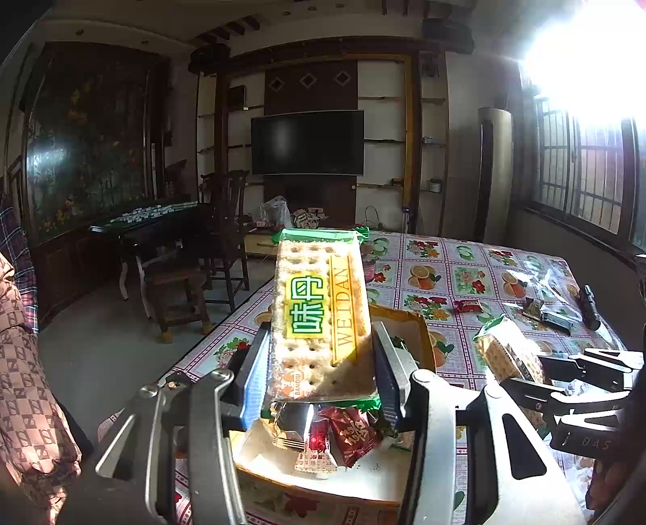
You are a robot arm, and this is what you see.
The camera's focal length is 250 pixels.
For this photo, is the yellow-rimmed box near column 408, row 319 or pixel column 469, row 358 closer to the camera? -> Pixel column 469, row 358
Which of pixel column 311, row 384 or pixel column 234, row 164 is the shorter distance from the camera? -> Pixel column 311, row 384
What's the depth to pixel column 148, row 291, in centimetres? -> About 124.5 centimetres
